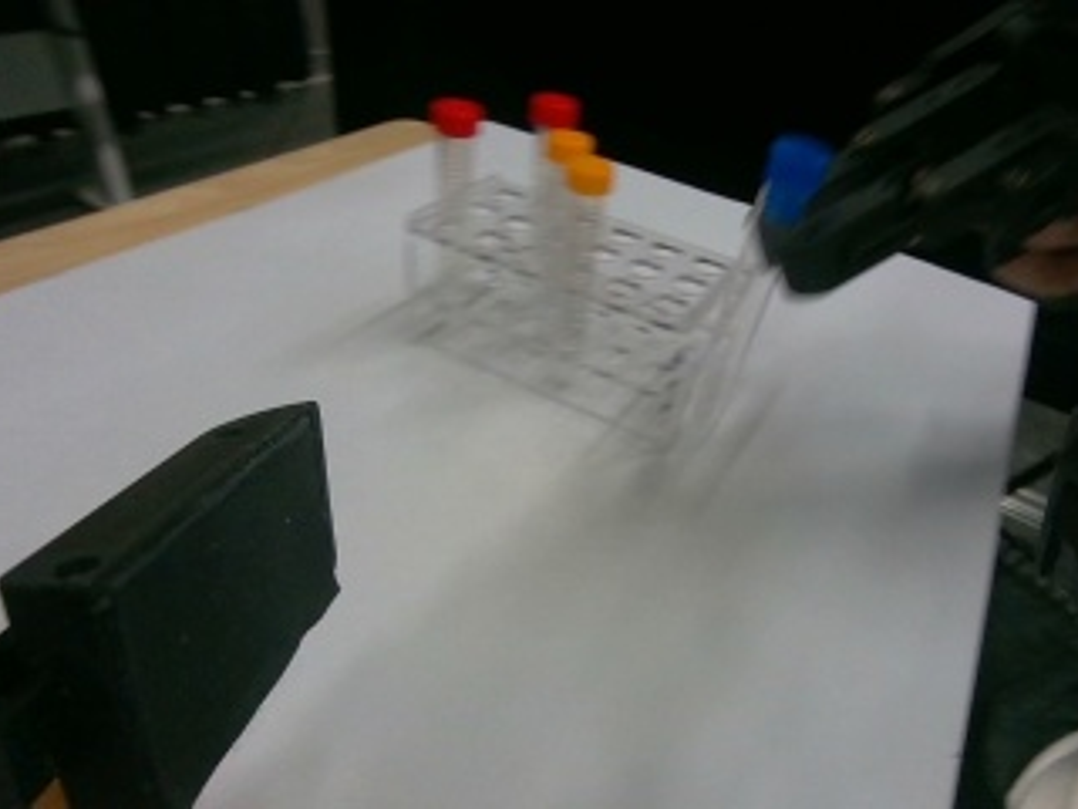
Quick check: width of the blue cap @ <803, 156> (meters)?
0.017 meters.

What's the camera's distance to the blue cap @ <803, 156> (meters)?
0.208 meters.

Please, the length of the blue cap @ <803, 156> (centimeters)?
2.5 centimeters.

